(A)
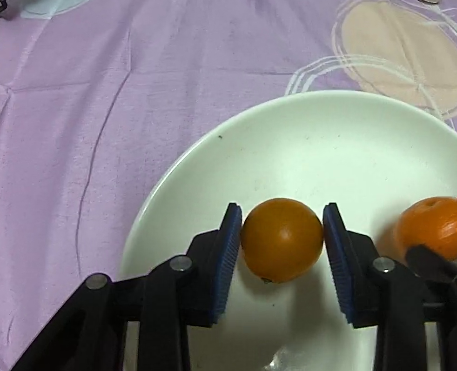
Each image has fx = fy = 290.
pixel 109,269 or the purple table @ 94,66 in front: Pixel 109,269
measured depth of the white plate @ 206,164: 5.8 inches
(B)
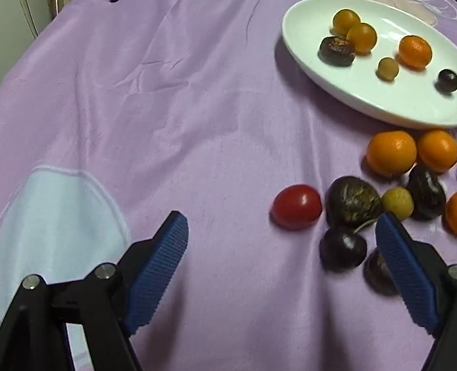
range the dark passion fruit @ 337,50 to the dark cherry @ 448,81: 5.4 inches
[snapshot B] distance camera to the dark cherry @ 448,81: 9.1 inches
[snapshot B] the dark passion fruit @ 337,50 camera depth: 10.1 inches
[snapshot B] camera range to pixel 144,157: 8.6 inches
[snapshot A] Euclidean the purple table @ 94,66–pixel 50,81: 1.9 inches
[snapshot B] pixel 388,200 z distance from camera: 7.1 inches
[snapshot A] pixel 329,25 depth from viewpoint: 8.7 inches
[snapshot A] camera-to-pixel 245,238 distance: 4.7 inches
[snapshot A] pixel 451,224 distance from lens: 4.1 inches
